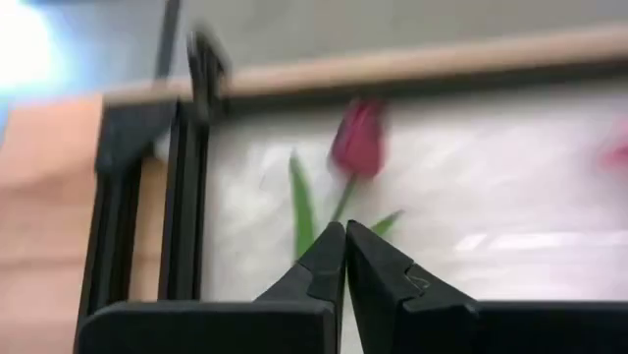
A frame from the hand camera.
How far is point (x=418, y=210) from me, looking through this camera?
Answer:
8.5 in.
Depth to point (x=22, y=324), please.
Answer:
9.2 in.
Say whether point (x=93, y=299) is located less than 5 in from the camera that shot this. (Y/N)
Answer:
N.
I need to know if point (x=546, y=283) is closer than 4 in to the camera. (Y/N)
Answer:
N.
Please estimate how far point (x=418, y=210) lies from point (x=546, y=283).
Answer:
3.5 in.
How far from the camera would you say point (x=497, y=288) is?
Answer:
7.8 in.
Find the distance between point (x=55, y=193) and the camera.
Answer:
10.2 in.
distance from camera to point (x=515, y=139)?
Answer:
8.7 in.
